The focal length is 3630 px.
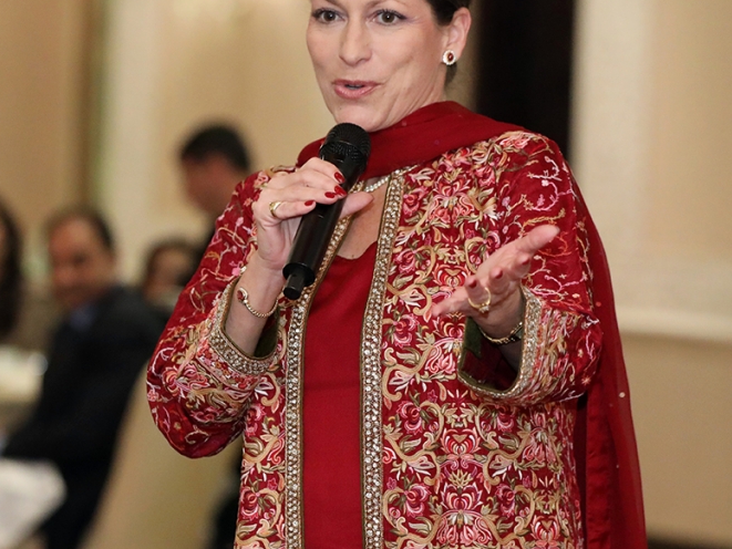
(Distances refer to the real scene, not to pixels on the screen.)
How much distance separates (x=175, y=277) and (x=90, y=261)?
6.69 ft

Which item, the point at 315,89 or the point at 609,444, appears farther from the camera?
the point at 315,89

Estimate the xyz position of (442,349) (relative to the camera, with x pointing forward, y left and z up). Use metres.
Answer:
(3.22, -0.07, -0.07)

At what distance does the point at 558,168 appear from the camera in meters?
3.21

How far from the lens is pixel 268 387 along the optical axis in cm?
331

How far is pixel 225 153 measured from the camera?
34.0ft

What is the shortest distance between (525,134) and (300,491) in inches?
15.0

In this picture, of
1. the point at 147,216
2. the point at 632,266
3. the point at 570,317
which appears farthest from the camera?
the point at 147,216

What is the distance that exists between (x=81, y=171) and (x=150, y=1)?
263 cm

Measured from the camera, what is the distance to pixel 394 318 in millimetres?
3242

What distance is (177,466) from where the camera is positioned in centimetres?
886

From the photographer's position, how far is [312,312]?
3315 mm

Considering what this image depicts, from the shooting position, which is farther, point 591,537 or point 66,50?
point 66,50

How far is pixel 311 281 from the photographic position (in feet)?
10.3

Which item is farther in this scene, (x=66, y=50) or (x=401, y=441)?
(x=66, y=50)

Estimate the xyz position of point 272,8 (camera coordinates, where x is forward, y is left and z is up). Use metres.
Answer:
(15.03, 0.38, 1.10)

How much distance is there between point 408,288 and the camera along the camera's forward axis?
3.26m

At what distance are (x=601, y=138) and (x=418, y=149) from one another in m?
9.83

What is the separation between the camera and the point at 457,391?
126 inches

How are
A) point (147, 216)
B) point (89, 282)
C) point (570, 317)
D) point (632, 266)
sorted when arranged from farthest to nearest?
point (147, 216), point (632, 266), point (89, 282), point (570, 317)

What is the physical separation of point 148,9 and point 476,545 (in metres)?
12.6

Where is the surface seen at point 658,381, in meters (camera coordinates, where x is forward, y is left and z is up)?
(12.83, -1.03, -0.38)

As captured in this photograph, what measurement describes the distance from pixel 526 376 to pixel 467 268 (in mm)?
267
